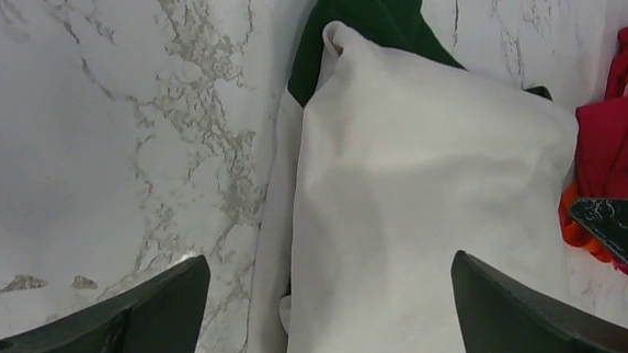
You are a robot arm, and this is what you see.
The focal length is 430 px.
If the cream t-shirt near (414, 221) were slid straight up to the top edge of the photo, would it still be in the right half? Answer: yes
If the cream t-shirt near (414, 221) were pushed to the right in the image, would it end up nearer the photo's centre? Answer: no
